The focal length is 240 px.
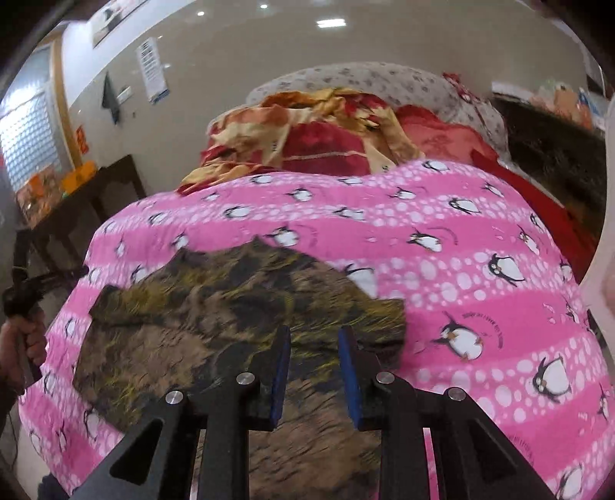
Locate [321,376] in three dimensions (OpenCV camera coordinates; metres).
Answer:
(0.010, 0.091, 0.192)

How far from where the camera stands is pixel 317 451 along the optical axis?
0.147m

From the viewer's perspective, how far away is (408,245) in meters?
0.281

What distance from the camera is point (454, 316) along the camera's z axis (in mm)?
213

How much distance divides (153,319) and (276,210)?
0.258 metres

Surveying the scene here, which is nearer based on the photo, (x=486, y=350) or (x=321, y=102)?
(x=486, y=350)

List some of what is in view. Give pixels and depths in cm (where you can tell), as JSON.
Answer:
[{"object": "grey spotted cover", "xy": [365, 81], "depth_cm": 66.4}, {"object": "pink penguin-print blanket", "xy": [461, 269], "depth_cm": 23.4}, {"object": "dark wooden table", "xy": [77, 200]}]

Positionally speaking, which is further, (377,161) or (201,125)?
(201,125)

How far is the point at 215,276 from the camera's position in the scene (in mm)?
296

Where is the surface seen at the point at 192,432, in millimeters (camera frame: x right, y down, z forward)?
(-39, 53, 59)

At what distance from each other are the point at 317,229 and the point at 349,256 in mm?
62

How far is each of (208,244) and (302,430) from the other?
0.949 feet

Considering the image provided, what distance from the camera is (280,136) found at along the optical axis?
672 millimetres

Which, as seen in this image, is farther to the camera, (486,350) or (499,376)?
(486,350)

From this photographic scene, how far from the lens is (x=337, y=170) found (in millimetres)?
673

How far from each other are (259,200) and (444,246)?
0.321 m

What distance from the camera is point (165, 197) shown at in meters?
0.511

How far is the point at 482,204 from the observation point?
0.295 meters
